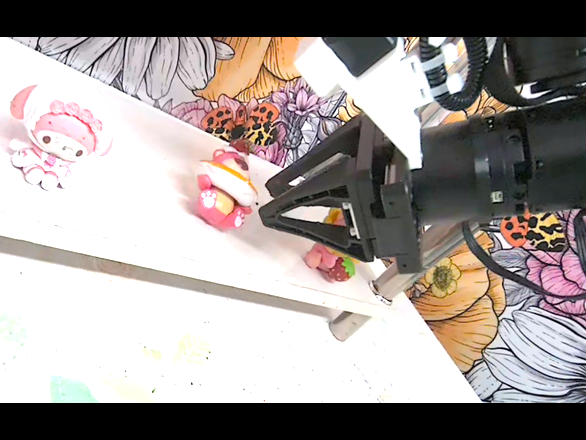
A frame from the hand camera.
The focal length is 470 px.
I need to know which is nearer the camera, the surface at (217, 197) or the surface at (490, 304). Looks like the surface at (217, 197).
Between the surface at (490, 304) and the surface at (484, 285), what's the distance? Close to 3.0cm.
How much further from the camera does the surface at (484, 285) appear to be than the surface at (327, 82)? by 57.9cm
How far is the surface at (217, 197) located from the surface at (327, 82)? 12.2cm
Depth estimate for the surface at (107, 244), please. Roughly 26.9cm from the viewpoint.
